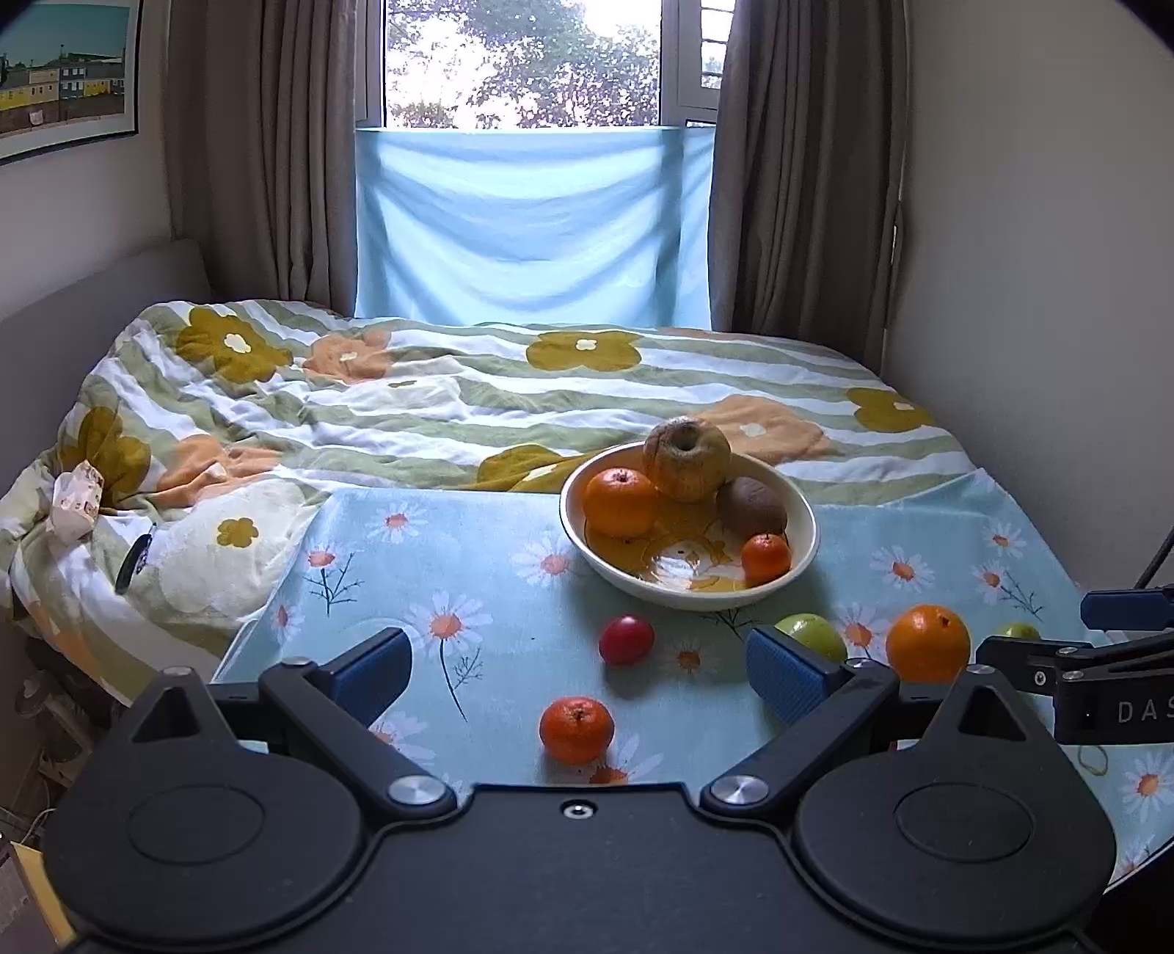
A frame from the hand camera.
**Question:** Which way should someone move the cream bowl at x=804, y=547 so it appears centred left-to-right in the photo, with the camera unchanged?
**Answer:** left

**Question:** Is the small tangerine at x=577, y=731 narrow enough to go between the gripper's fingers at their full opening of 2 cm? Answer yes or no.
**Answer:** no

**Question:** The cream bowl at x=804, y=547 is the goal: which vertical direction on screen gets the small tangerine at x=577, y=731 there?
**Answer:** up

